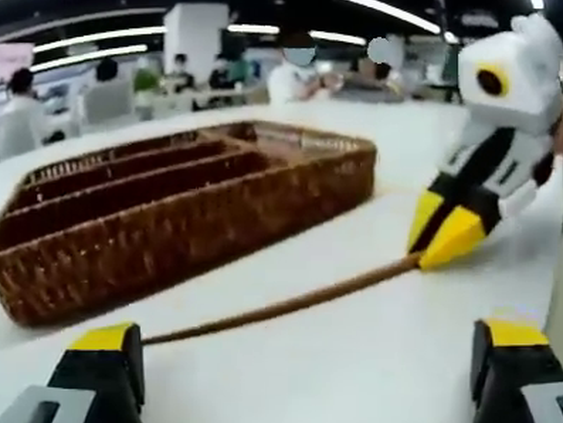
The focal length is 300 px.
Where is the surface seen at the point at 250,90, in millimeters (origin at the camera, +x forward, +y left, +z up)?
(2918, 329, 1246)

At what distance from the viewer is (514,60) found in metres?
0.13

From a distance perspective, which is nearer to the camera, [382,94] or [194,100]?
[382,94]

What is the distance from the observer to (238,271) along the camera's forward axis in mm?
192

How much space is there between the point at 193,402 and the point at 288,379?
4.3 cm

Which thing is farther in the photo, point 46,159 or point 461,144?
point 46,159

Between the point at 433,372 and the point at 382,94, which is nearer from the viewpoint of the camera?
the point at 433,372

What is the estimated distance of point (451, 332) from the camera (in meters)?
0.13

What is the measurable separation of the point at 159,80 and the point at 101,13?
70.51 inches

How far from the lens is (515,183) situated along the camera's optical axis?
0.500ft

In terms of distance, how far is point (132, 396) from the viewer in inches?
2.98

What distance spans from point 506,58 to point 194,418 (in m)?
0.26

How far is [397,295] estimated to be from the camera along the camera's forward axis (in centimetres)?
16.1

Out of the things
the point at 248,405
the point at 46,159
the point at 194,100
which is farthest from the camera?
the point at 194,100

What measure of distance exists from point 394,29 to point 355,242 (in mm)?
5299

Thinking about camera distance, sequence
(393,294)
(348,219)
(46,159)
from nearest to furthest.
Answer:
(393,294) < (348,219) < (46,159)

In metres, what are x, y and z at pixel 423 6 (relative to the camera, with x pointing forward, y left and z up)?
(3.312, -2.072, 3.011)

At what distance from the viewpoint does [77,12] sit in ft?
8.72

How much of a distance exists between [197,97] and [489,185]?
9.527 ft

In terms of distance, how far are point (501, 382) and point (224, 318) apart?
0.13 metres

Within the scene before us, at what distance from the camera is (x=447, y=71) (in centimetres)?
136.7

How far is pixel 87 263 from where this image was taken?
0.15 meters

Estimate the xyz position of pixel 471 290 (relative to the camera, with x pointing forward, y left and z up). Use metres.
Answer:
(0.155, -0.117, -0.050)
